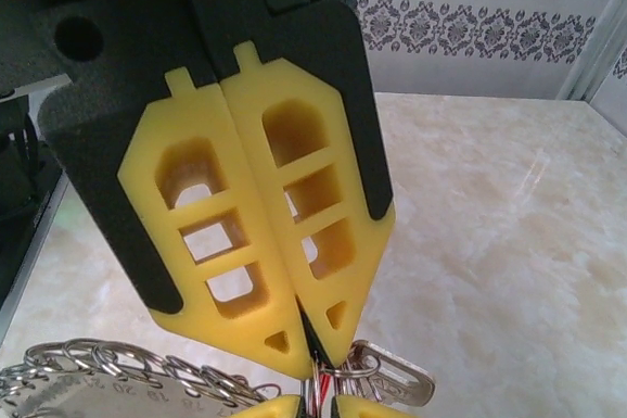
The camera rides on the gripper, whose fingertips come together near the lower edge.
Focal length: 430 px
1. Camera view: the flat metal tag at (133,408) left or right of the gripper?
Left
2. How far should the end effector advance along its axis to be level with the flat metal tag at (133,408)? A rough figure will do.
Approx. 2 cm
